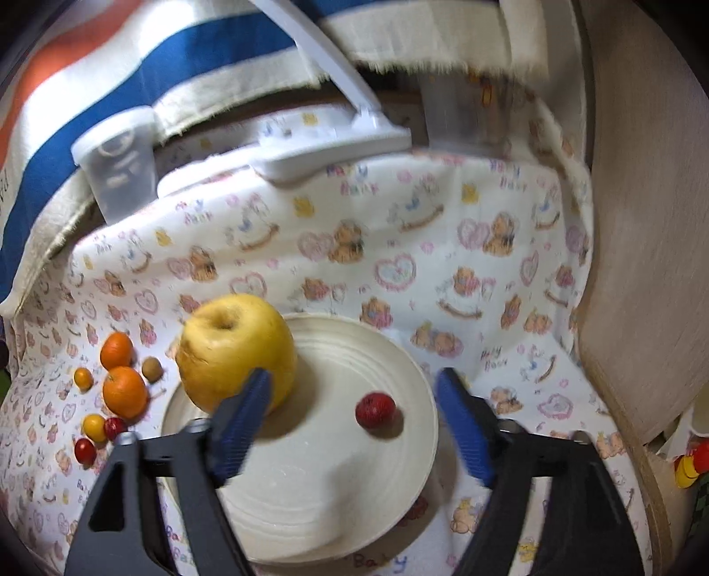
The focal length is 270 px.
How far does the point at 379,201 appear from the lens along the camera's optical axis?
0.195m

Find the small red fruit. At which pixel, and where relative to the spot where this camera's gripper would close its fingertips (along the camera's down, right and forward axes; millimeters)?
[375,410], offset (33, 12, 30)

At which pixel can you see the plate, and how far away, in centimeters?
(412, 377), 17.9 centimeters

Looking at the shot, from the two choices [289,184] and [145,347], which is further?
[145,347]

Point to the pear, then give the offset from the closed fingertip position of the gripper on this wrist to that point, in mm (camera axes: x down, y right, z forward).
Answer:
[235, 350], offset (-7, -70, 15)

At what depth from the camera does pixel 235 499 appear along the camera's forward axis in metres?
0.127

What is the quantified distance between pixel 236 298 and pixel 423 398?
0.144m

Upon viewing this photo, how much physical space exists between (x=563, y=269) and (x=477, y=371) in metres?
0.142

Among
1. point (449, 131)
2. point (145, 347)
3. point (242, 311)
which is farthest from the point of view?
point (145, 347)

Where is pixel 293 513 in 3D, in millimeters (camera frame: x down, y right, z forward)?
(129, -37, 122)

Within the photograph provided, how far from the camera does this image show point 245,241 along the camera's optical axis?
206 mm

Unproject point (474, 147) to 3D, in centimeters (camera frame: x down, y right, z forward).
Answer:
(-12.8, 10.1, 18.8)

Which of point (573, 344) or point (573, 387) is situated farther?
point (573, 344)

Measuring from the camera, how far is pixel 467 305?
221 mm

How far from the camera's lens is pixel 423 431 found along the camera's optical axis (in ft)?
0.493

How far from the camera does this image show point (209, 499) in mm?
44

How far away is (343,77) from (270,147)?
0.085 metres

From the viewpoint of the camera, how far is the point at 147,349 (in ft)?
0.810

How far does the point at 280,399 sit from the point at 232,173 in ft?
0.657

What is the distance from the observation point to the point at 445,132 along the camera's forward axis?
0.196 metres
